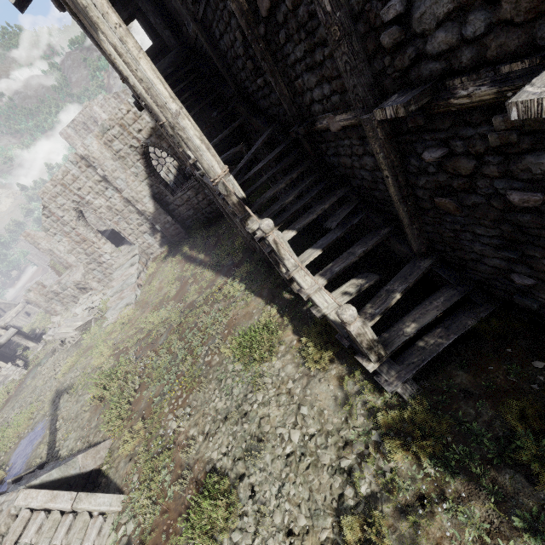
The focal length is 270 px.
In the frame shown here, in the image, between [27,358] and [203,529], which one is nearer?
[203,529]

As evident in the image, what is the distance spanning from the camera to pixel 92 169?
16.0 meters

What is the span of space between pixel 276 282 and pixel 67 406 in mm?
10964

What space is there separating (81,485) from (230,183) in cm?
876

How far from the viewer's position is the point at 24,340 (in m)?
21.8

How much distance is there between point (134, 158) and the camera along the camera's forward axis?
15617 millimetres

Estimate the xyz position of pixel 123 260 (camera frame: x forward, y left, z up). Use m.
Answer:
(19.08, 10.40, 0.86)

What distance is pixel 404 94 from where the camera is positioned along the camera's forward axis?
9.73ft

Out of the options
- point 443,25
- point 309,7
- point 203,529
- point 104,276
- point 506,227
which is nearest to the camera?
point 443,25

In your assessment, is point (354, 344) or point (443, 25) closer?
point (443, 25)

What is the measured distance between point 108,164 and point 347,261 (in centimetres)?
1593

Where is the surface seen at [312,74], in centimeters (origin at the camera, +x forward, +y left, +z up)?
(443, -66, 322)

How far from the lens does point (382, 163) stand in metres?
4.11

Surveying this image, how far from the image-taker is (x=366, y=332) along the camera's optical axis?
13.8 ft

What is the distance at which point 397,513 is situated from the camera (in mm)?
3635

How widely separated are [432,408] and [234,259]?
32.9 feet

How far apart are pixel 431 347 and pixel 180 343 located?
26.3 ft

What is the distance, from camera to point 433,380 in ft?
14.7

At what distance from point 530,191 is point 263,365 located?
5.83 m

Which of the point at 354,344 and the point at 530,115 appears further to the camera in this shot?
the point at 354,344

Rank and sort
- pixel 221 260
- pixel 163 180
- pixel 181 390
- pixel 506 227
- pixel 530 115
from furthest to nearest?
1. pixel 163 180
2. pixel 221 260
3. pixel 181 390
4. pixel 506 227
5. pixel 530 115

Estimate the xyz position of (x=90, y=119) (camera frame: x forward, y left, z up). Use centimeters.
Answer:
(3216, 2145, 1804)

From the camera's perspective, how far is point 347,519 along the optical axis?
12.3 ft
